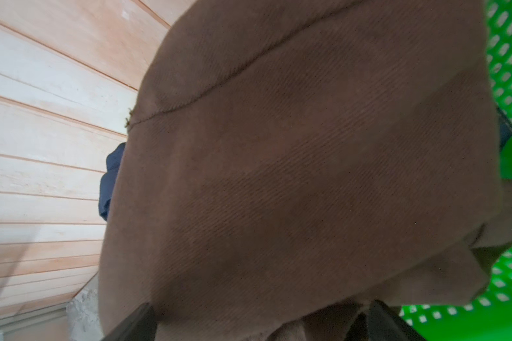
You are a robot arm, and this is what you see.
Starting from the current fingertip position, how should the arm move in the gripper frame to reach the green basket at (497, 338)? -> 10.3 cm to the right, 0.8 cm down, 0.5 cm back
